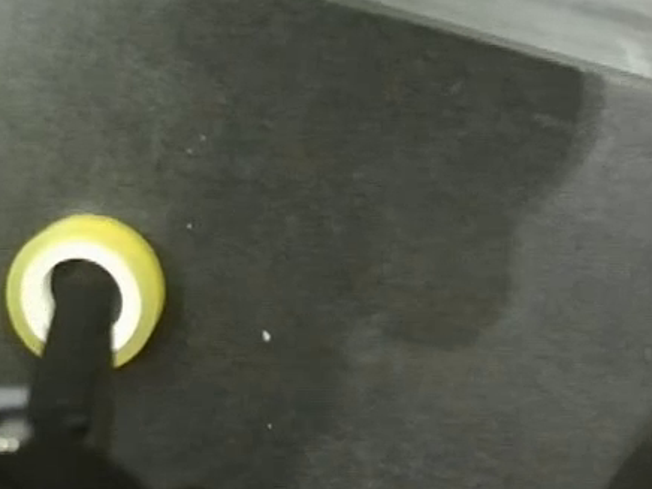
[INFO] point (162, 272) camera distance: 0.325 m.
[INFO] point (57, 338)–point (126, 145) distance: 0.190 m.
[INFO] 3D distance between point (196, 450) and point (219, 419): 0.013 m.
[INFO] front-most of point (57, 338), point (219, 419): Point (57, 338).
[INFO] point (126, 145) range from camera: 0.316 m.
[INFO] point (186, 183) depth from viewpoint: 0.317 m.
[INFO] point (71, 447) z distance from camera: 0.110 m.
